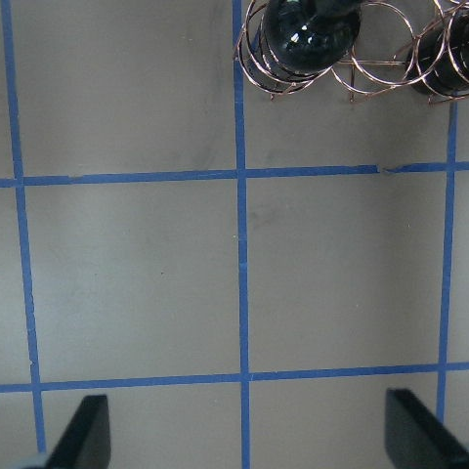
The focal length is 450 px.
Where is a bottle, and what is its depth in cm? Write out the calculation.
Position in the image: (309, 33)
Edge pixels: (265, 37), (356, 37)
Size in the image = 356 − 265 = 91 px
Real size ≈ 6.6 cm
Depth = focal length × real size ÷ size in the image = 450 × 6.6 ÷ 91 = 32.6 cm
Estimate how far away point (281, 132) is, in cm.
49.7
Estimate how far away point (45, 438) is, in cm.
53.9
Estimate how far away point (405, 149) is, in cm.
50.4
